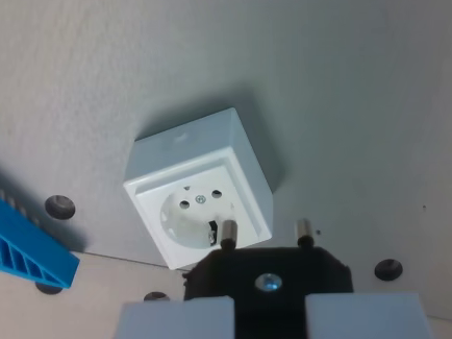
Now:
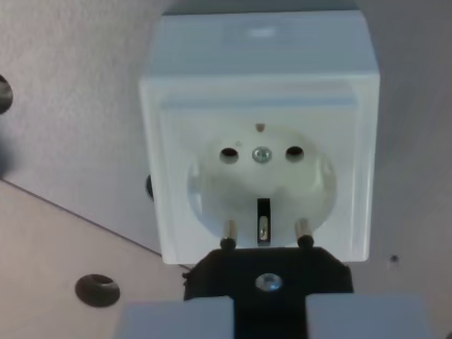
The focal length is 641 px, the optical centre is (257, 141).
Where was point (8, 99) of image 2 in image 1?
[73, 208]
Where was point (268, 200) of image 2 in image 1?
[214, 221]
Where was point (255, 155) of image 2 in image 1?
[197, 200]
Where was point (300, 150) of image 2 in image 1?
[218, 191]
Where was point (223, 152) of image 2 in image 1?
[181, 204]
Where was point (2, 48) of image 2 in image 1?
[61, 183]
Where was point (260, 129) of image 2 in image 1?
[187, 189]
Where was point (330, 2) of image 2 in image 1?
[215, 109]
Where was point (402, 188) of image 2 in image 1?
[301, 191]
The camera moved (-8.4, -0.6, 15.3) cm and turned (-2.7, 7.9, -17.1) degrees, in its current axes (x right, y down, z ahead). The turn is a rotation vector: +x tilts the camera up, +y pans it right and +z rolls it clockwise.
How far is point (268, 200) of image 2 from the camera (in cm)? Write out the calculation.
Match in image 1: (214, 221)
Lens distortion: small
Without the rotation = (214, 221) rotated by (2.7, -7.9, 17.1) degrees = (108, 163)
Parallax in x = 108 - 268 = -160 px
Pixels from centre = 108 - 257 = -149 px
Depth = (focal length * move right - pixels from centre * move ahead) / parallax = (641 * (-8.4) - (-149) * 15.3) / (-160) = (-5384.4 - (-2279.7)) / (-160) = -3104.7 / (-160) = 19.4 cm
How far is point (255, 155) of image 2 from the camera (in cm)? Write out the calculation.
Match in image 1: (197, 200)
Lens distortion: small
Without the rotation = (197, 200) rotated by (2.7, -7.9, 17.1) degrees = (97, 137)
Parallax in x = 97 - 255 = -158 px
Pixels from centre = 97 - 257 = -160 px
Depth = (focal length * move right - pixels from centre * move ahead) / parallax = (641 * (-8.4) - (-160) * 15.3) / (-158) = (-5384.4 - (-2448)) / (-158) = -2936.4 / (-158) = 18.6 cm
